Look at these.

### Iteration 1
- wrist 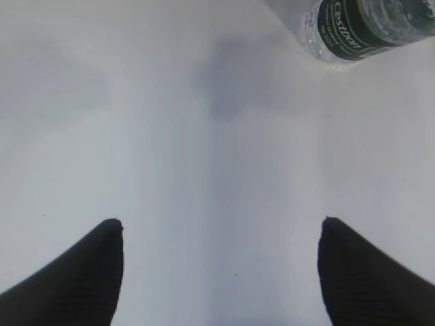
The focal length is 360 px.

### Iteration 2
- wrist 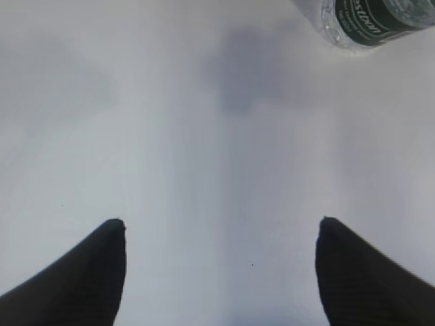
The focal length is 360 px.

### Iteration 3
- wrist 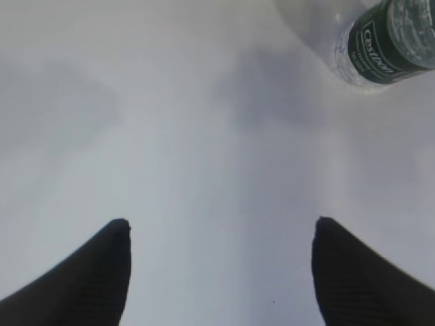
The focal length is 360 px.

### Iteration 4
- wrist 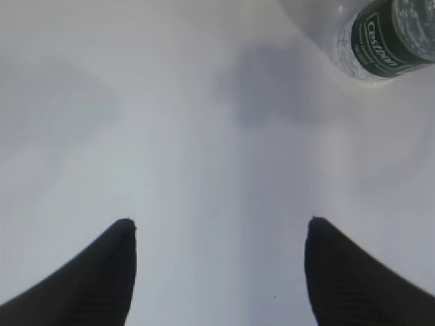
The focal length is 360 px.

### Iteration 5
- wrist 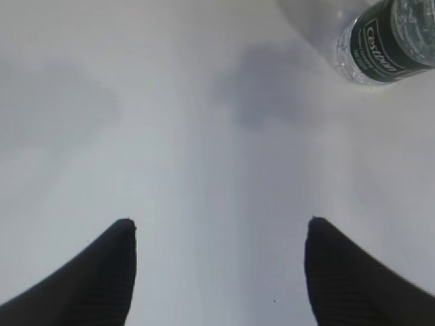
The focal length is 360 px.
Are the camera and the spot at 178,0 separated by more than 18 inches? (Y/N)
N
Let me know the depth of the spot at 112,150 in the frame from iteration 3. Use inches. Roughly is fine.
11 inches
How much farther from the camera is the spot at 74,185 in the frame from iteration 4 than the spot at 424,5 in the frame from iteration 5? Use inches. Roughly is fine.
3 inches
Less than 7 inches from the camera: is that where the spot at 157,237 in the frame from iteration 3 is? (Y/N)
N
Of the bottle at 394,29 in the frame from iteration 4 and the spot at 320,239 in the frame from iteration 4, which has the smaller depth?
the spot at 320,239 in the frame from iteration 4
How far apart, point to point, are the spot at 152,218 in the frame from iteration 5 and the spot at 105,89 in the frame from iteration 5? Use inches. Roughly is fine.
4 inches
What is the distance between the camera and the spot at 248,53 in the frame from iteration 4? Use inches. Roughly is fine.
11 inches
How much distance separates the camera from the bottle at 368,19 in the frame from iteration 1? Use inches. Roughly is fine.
9 inches
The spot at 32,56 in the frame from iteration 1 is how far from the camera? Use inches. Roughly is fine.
10 inches
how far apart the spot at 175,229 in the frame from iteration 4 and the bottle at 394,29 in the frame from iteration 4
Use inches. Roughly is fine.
8 inches
